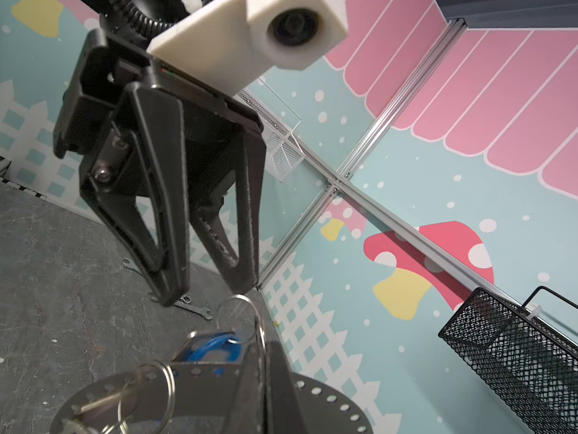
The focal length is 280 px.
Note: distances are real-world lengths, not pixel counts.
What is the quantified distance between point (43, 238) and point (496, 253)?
83.5 cm

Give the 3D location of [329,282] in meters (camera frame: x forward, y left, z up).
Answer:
(0.789, -0.107, -0.166)

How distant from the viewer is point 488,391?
490 millimetres

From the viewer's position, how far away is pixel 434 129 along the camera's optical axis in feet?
2.506

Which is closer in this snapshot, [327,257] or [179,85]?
[179,85]

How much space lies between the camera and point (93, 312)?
17.08 inches

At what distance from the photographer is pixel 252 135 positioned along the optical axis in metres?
0.163

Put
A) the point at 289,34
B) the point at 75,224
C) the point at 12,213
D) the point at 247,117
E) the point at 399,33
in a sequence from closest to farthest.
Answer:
the point at 289,34, the point at 247,117, the point at 12,213, the point at 75,224, the point at 399,33

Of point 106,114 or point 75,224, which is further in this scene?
point 75,224

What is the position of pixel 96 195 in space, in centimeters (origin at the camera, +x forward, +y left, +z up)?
(12.6, 9.3, 1.0)

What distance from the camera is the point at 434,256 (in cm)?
59.5

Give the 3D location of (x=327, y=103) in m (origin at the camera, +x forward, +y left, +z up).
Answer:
(0.787, -0.104, 0.302)

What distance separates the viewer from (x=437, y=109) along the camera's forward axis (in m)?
0.781

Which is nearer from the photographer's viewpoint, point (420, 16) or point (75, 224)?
point (75, 224)

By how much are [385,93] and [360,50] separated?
15.2 centimetres

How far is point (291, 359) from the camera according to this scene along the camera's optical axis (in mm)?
764

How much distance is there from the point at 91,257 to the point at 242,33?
0.560 metres

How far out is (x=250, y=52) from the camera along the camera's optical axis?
132 mm

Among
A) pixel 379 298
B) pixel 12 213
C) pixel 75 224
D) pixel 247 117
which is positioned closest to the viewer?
pixel 247 117

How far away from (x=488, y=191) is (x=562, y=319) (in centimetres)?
24.6

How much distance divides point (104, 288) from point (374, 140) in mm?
785

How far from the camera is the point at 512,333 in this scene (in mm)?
449

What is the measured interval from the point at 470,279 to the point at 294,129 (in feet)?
1.677
